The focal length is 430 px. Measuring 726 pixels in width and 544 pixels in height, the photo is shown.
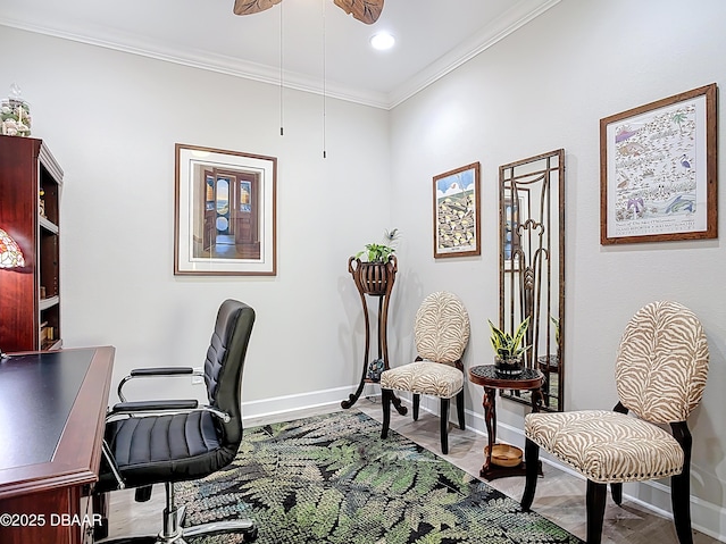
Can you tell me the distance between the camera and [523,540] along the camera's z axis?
193cm

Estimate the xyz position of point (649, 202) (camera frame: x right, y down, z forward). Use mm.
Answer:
(1469, -356, 2188)

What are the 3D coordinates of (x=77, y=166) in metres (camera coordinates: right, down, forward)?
(-2.04, -0.76, 3.04)

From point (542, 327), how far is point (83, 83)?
361cm

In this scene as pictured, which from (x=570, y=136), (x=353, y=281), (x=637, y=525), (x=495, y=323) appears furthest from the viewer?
(x=353, y=281)

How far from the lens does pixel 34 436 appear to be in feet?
3.68

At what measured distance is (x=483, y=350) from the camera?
322 centimetres

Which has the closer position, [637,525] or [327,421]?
[637,525]

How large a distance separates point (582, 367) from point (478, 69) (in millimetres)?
2270

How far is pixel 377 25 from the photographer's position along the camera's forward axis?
3.04 meters

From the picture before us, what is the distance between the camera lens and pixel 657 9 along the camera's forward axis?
215cm

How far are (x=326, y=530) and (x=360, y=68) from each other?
343cm

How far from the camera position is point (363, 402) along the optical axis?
4053mm

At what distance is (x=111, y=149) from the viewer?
3141 mm

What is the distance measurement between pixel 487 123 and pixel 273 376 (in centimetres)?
271

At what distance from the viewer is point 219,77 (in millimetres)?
3524

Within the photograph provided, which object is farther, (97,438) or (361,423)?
(361,423)

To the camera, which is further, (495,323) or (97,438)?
(495,323)

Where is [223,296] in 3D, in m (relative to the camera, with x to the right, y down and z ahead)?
(-1.16, 0.21, 3.52)

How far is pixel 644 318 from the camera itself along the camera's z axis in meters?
2.08

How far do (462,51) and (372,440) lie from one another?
9.98ft

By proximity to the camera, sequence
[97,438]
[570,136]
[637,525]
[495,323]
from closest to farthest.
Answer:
[97,438] → [637,525] → [570,136] → [495,323]

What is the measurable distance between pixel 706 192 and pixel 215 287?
3.23m
